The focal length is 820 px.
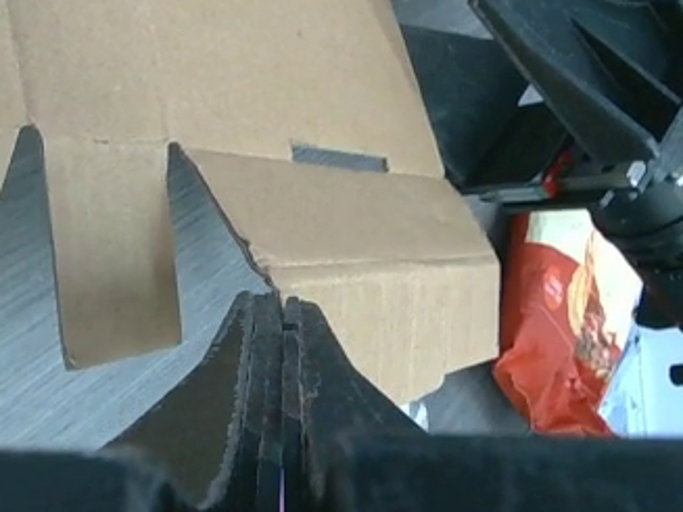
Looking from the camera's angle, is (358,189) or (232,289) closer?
(358,189)

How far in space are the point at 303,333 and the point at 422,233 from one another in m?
0.111

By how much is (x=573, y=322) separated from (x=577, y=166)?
254 millimetres

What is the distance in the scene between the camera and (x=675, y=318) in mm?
359

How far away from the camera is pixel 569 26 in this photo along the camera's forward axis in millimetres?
259

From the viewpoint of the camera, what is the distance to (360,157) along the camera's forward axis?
0.237 m

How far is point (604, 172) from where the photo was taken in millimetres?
277

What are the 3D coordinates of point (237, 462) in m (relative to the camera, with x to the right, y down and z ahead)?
(-0.009, 0.019, 0.074)

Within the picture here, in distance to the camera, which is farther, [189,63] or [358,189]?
[358,189]

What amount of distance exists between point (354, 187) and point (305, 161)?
0.048 feet

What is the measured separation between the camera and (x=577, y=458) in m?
0.035

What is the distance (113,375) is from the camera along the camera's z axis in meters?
0.279

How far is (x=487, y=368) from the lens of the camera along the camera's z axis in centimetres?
52.8

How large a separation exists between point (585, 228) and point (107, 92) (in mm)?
430

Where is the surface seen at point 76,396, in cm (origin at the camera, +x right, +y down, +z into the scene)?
(-8.7, 4.6, 26.6)

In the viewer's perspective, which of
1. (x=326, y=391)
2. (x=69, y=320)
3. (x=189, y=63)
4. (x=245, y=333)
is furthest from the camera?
(x=189, y=63)

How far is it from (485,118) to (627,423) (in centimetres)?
55.8

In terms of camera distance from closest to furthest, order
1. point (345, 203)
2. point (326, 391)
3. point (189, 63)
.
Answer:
point (326, 391) → point (189, 63) → point (345, 203)

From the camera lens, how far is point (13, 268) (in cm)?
24.3

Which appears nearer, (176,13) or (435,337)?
(176,13)

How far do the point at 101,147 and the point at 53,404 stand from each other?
129mm

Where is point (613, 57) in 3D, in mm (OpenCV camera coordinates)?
(87, -64, 264)

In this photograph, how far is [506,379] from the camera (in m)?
0.487
